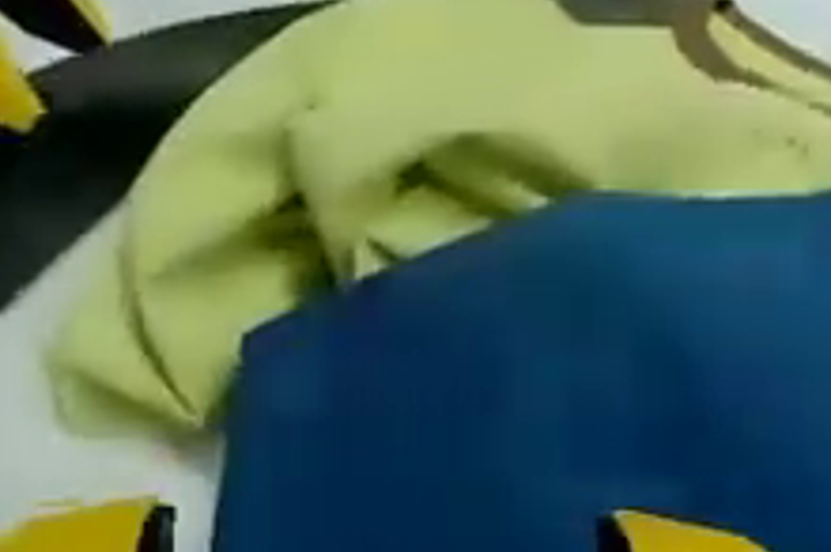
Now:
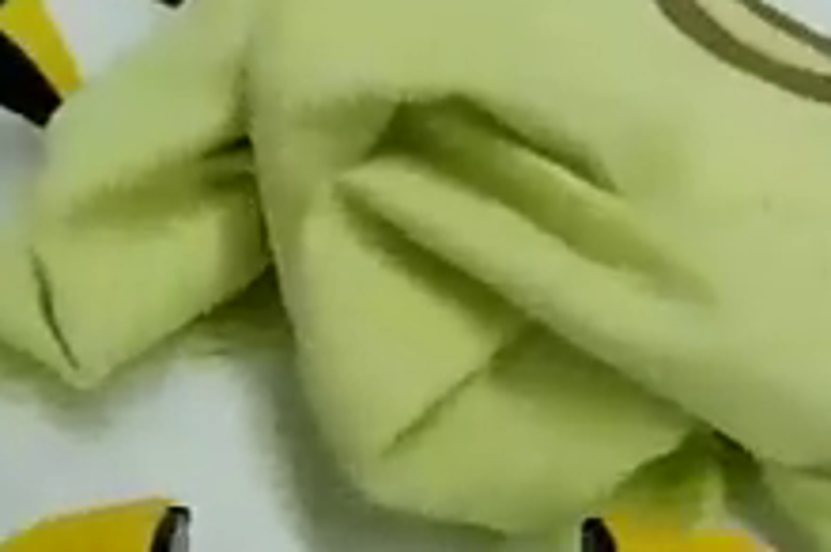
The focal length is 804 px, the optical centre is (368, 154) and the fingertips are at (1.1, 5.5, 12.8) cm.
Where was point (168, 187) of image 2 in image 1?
[240, 243]
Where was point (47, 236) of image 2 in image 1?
[142, 295]
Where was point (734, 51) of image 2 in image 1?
[749, 86]
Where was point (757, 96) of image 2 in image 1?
[769, 128]
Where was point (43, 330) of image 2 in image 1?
[153, 380]
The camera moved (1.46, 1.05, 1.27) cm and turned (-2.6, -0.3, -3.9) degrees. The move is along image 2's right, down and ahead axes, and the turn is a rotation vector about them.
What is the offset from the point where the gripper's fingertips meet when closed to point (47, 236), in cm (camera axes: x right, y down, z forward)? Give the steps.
In image 1: (142, 295)
Lens distortion: too large to triangulate
Depth ≈ 16.1 cm
Right of the camera ≈ -6.8 cm
Down from the camera ≈ 1.7 cm
Offset = (right, down, depth) − fingertips = (-6.8, 1.7, 16.1) − (1.1, 5.5, 12.8) = (-7.9, -3.8, 3.3) cm
Between the fingers? no
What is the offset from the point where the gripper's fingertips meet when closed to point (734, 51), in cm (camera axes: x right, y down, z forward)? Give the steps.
In image 1: (749, 86)
Lens distortion: too large to triangulate
Depth ≈ 27.6 cm
Right of the camera ≈ 13.6 cm
Down from the camera ≈ -3.8 cm
Offset = (right, down, depth) − fingertips = (13.6, -3.8, 27.6) − (1.1, 5.5, 12.8) = (12.5, -9.3, 14.8) cm
Between the fingers? no
